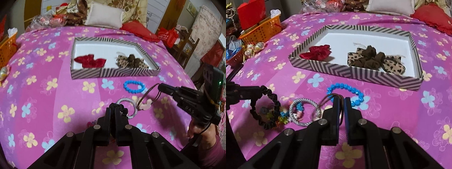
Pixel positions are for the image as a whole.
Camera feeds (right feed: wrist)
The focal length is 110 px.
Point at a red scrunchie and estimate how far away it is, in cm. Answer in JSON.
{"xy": [317, 54], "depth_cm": 28.0}
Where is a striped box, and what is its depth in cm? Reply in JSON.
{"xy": [382, 77], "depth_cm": 19.3}
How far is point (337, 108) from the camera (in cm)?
9.7
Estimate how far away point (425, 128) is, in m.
0.123
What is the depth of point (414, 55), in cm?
22.8
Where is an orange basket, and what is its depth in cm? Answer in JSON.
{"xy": [262, 31], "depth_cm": 51.0}
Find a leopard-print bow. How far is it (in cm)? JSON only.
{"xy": [374, 59], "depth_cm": 22.4}
